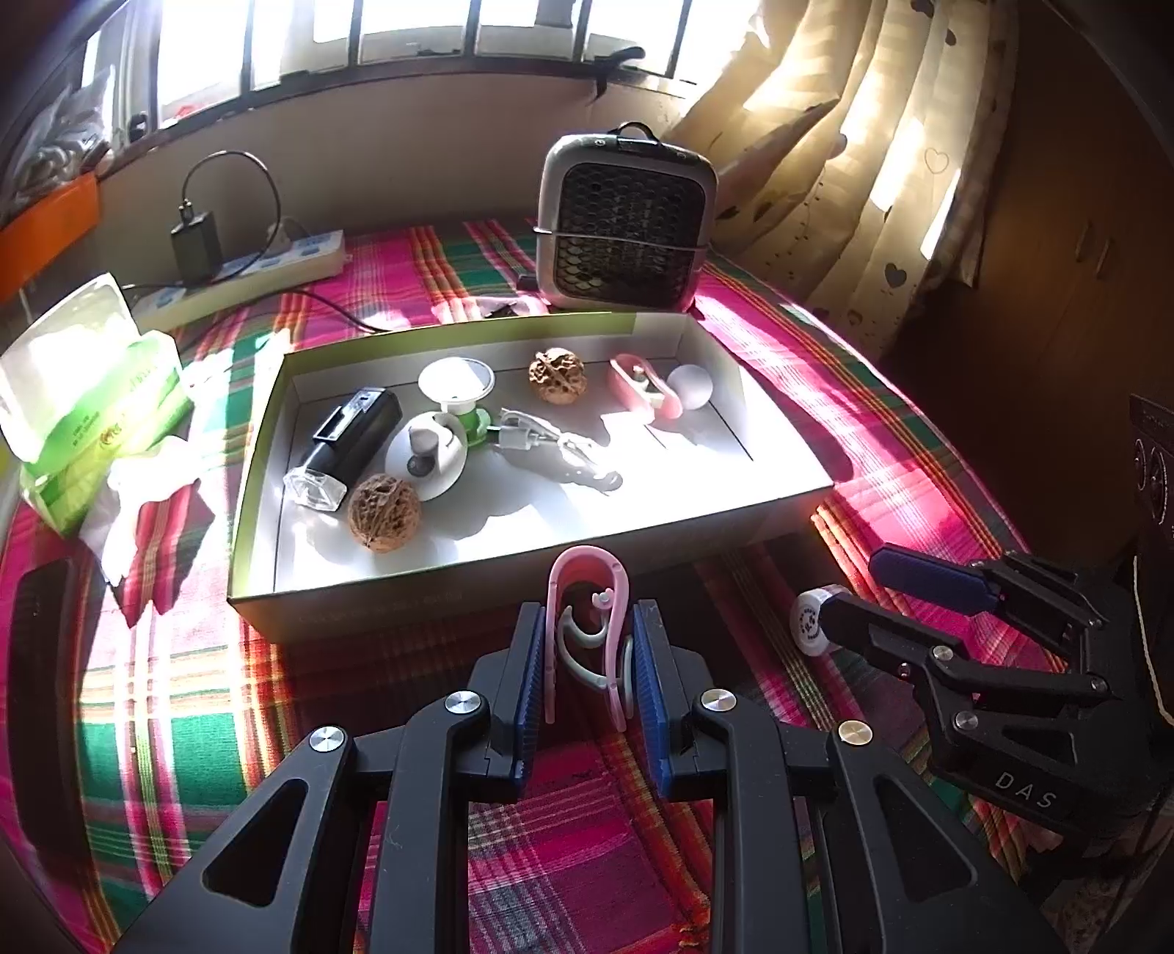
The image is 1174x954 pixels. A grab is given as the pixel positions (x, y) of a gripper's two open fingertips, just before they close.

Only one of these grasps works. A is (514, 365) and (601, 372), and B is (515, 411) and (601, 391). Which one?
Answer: B

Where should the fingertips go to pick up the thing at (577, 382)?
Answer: [[508, 389], [602, 399]]

